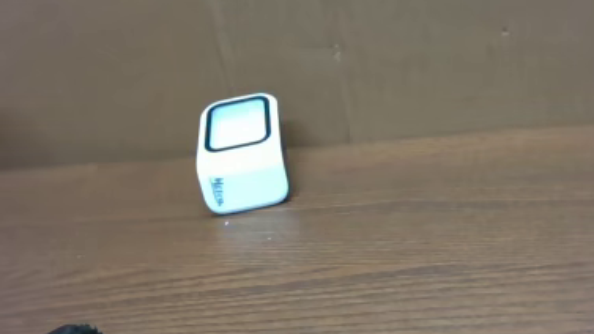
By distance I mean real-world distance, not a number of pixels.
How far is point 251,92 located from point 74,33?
0.838ft

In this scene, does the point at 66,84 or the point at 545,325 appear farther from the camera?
the point at 66,84

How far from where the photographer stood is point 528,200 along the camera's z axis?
44.9 centimetres

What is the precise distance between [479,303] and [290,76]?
1.266 ft

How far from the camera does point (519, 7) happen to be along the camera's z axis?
52.7 cm

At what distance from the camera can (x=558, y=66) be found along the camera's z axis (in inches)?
21.33

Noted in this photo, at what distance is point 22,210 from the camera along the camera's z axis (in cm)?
68.9

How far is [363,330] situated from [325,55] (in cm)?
36.3

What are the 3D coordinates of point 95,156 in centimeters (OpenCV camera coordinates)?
(-30.2, -1.5, 80.4)

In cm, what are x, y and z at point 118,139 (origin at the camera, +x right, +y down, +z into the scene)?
(-25.8, -4.0, 77.5)

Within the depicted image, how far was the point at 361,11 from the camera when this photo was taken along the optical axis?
1.908 feet

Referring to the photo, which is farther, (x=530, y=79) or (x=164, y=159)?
(x=164, y=159)

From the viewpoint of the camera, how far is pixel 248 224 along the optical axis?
0.526 m

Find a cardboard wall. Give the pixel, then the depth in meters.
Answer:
[508,11], 0.533 meters

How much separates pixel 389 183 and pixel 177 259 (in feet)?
0.740

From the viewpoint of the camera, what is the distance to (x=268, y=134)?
1.794 ft

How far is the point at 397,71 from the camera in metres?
0.600

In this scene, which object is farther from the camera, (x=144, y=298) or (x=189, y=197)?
(x=189, y=197)
